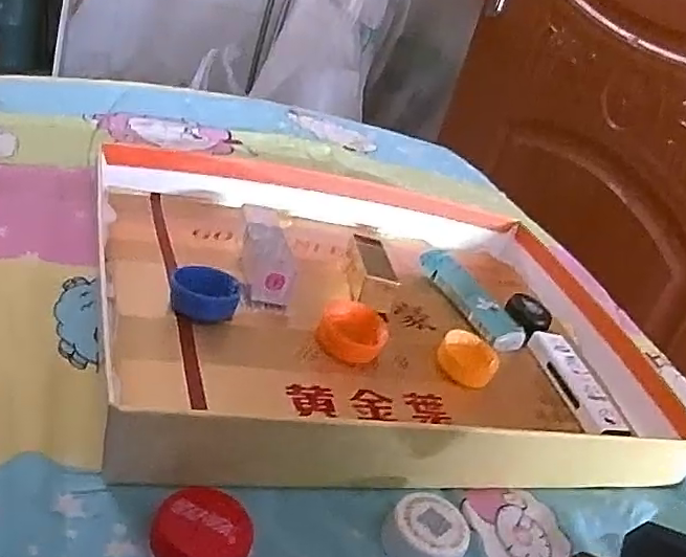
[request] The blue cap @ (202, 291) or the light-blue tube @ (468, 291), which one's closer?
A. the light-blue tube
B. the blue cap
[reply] B
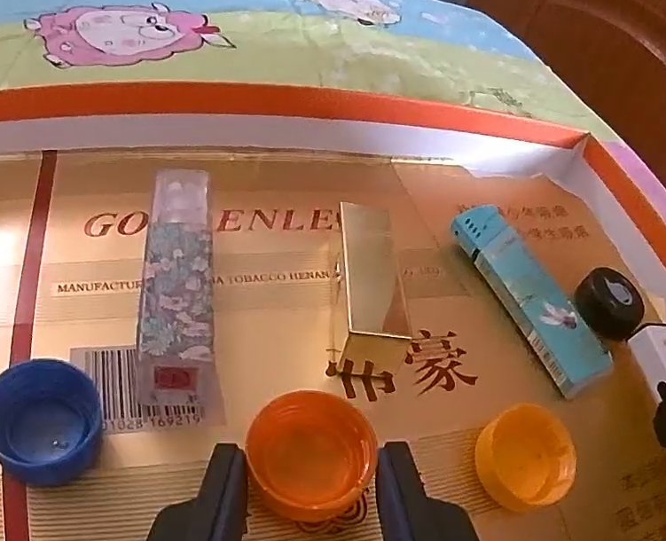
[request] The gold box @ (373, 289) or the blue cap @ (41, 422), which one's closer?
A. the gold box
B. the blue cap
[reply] B
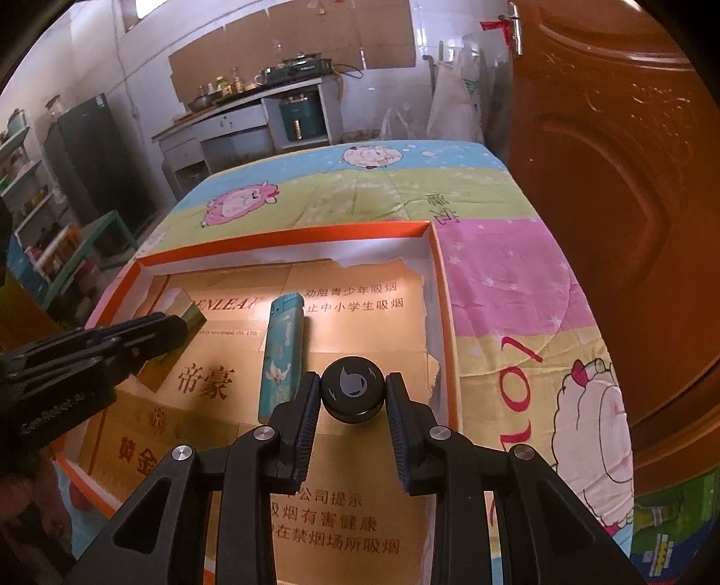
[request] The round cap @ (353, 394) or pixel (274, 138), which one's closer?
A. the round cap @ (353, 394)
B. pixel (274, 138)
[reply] A
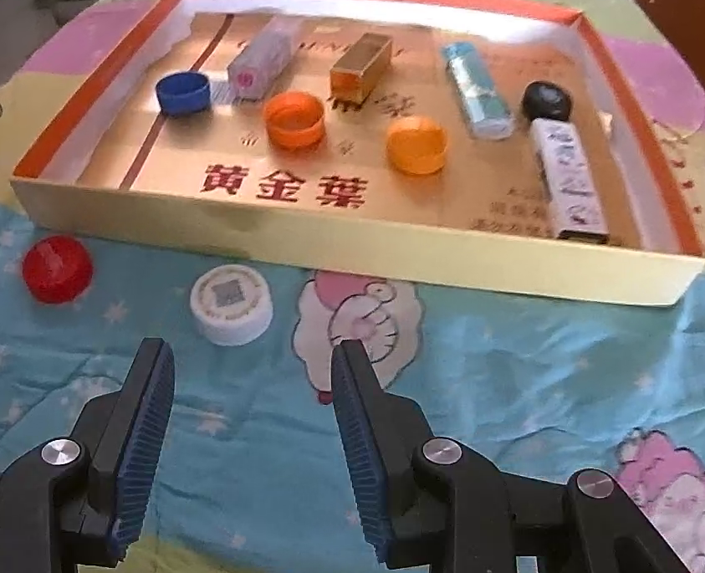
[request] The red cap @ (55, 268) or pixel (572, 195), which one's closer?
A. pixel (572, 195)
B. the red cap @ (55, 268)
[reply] B
